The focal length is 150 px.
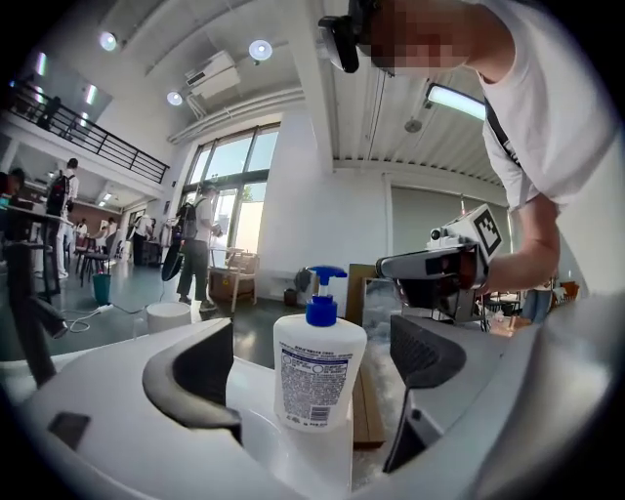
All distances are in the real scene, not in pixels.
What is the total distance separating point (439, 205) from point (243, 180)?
4.64 metres

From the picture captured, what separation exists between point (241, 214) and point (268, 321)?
9.024 ft

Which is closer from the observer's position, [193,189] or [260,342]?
[260,342]

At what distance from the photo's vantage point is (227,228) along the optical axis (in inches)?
131.68

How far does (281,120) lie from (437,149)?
3692 mm

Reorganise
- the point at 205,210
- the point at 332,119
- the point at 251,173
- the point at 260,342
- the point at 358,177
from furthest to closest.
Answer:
the point at 251,173 → the point at 358,177 → the point at 332,119 → the point at 205,210 → the point at 260,342

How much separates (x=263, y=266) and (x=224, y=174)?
3104mm

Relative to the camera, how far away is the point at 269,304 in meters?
2.18

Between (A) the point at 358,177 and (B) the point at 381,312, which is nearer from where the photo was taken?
(B) the point at 381,312

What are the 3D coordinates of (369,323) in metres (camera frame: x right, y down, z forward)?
(0.794, 1.052, 1.855)

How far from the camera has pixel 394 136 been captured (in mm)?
1873

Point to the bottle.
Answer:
(319, 374)

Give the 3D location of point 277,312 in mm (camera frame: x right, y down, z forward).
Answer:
(-476, 873, 1904)

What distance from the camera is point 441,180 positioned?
2319mm

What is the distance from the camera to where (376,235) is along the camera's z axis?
2.51m

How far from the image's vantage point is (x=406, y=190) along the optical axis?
2.65m

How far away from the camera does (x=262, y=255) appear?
274.9 centimetres

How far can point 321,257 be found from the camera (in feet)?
8.53
